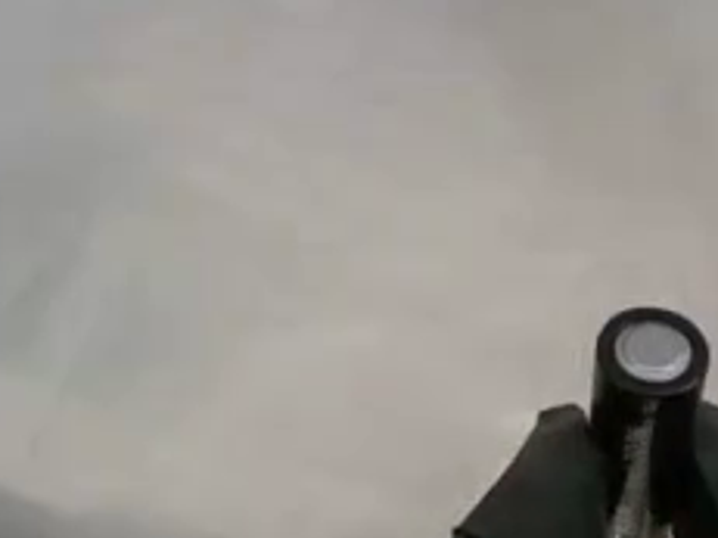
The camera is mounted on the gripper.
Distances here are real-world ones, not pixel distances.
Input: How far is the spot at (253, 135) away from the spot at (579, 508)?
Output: approx 7.3cm
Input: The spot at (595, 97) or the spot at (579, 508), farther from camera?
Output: The more distant is the spot at (595, 97).
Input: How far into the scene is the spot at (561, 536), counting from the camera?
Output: Around 7.3cm.
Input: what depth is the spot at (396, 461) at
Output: It's about 17.7cm away.
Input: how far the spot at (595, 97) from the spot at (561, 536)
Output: Straight line: 6.9cm.
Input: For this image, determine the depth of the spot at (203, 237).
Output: About 14.6cm from the camera.
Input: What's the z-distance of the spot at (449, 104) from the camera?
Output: Roughly 12.9cm from the viewpoint.
